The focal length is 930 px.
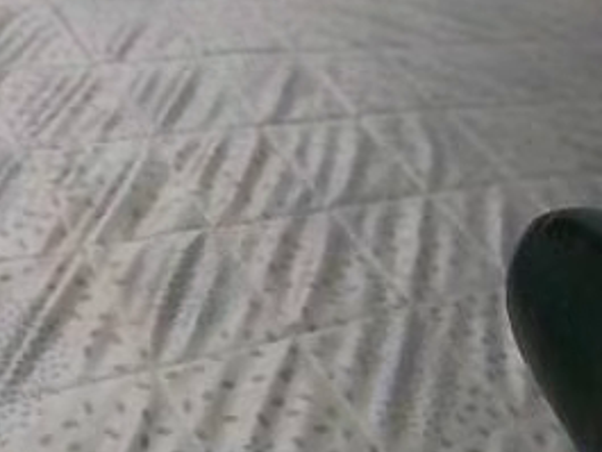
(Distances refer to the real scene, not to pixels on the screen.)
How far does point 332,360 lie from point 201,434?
10.7 centimetres

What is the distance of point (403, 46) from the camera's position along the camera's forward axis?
905 millimetres

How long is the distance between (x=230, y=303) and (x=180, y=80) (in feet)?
0.777

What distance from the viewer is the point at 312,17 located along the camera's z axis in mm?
890

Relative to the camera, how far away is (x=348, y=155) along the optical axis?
2.430ft

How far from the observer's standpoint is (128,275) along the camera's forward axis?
1.868 ft

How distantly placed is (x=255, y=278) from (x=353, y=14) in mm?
405

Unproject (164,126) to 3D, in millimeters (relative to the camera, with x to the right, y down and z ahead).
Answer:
(-104, -76, 691)

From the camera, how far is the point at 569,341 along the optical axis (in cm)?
9.8

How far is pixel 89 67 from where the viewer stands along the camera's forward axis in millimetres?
717

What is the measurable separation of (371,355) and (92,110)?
0.895ft

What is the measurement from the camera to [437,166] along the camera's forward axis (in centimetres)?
77.1

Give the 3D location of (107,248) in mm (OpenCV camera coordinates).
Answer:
(-124, 14, 581)

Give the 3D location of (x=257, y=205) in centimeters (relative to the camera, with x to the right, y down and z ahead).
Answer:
(-3.2, -1.5, 65.9)

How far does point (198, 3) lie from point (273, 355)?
15.92 inches

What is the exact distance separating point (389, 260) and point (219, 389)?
18.4cm

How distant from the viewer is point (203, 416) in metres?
0.515

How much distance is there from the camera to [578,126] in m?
0.899
